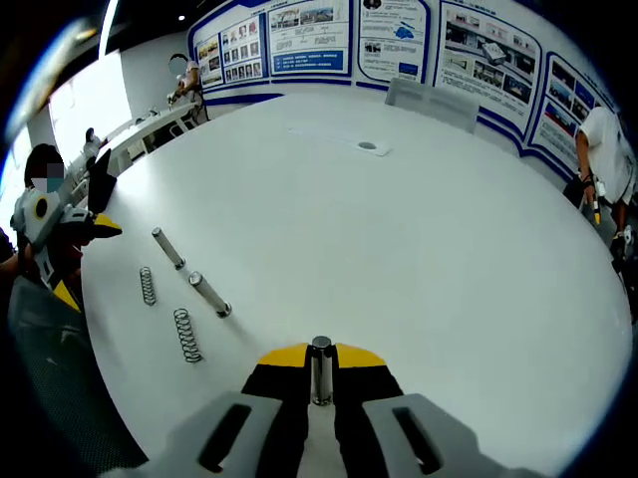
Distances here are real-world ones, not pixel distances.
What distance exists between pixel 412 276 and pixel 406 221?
0.272 feet

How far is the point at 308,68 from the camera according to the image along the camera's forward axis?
1.76 metres

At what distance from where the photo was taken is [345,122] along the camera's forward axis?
0.52 metres

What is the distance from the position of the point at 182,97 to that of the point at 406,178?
264.1 cm

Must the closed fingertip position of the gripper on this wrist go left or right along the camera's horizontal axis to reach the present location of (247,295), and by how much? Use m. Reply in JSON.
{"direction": "left", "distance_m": 0.075}

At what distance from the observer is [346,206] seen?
271 mm

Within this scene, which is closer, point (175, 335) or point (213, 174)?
point (175, 335)

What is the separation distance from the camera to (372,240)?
0.764 feet

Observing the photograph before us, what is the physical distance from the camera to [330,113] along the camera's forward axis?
0.60m

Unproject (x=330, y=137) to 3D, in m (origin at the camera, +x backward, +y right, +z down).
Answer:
(-0.435, 0.017, -0.246)

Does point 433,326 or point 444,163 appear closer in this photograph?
point 433,326

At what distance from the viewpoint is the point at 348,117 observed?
0.57 m

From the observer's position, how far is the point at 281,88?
2128mm

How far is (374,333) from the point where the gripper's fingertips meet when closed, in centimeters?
5.7

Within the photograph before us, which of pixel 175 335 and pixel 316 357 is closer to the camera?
pixel 316 357

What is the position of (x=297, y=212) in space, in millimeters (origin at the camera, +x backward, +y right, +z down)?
(-263, -32, -42)

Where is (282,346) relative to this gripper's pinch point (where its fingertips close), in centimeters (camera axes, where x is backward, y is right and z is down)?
(-3.2, -3.7, 2.1)

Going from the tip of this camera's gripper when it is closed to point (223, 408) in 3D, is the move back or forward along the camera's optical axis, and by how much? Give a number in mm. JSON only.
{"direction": "back", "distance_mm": 80}

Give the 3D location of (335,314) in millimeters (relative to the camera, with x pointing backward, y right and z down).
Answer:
(-177, 11, 60)

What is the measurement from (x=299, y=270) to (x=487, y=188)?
415mm

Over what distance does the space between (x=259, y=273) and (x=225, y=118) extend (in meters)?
0.77

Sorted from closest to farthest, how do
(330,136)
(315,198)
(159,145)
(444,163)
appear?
(315,198)
(444,163)
(330,136)
(159,145)

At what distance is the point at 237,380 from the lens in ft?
0.44

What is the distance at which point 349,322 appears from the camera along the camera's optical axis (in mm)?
172

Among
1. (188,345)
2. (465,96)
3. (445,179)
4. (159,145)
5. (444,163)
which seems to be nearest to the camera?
(188,345)

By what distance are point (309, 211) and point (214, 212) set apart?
0.446ft

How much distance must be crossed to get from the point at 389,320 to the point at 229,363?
0.14 metres
